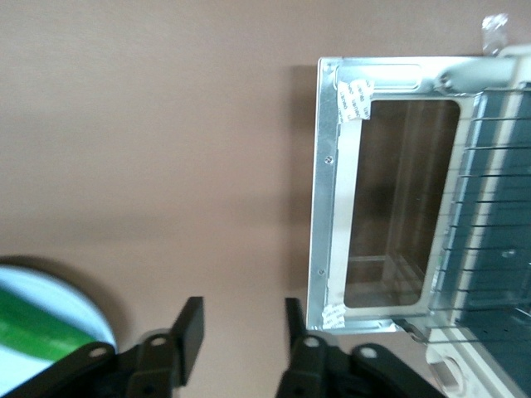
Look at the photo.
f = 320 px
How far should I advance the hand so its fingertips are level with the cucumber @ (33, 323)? 6.7 inches
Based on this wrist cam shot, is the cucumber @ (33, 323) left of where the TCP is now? Yes
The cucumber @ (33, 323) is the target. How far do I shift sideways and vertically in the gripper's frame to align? Left by 9.5 inches, down by 4.0 inches
